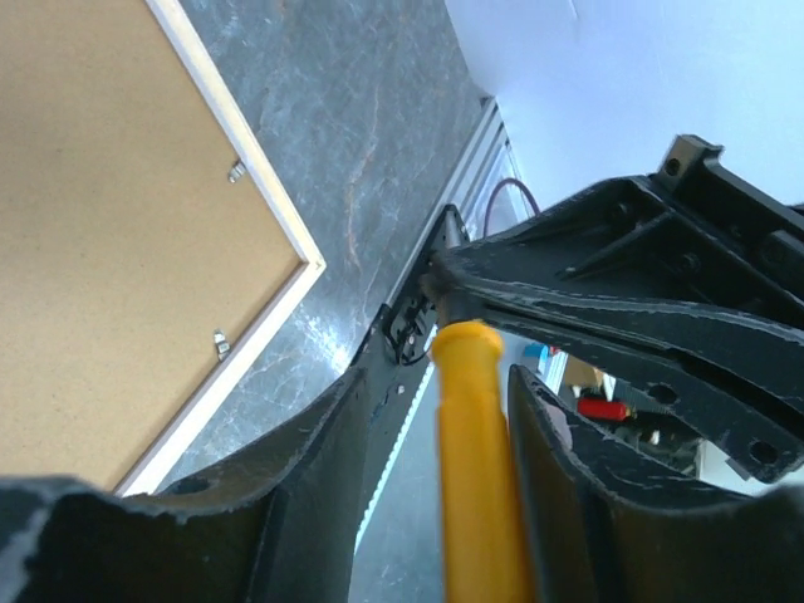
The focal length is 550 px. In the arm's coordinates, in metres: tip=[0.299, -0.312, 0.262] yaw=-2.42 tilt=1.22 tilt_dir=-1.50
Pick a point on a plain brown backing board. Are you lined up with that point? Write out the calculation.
Plain brown backing board: at (92, 251)
Where the gripper would land if lowered vertically: (23, 331)
Gap right in the image ≈ 0.034 m
Gap up in the image ≈ 0.042 m
Image right, in the arm's axes = (cos(yaw), sin(yaw)) = (cos(-2.42), sin(-2.42)) = (-0.751, -0.661)
Image up, in the arm's axes = (-sin(yaw), cos(yaw)) = (0.661, -0.751)
Move = gap right · image right + gap up · image up = 0.034 · (-0.751, -0.661) + 0.042 · (0.661, -0.751) = (0.002, -0.054) m
Target = tip + move = (0.299, -0.312) + (0.002, -0.054) = (0.301, -0.366) m
Distance to move = √(0.002² + (-0.054)²) = 0.054 m
Lined up (within 0.02 m)? 0.054 ≥ 0.02, so no
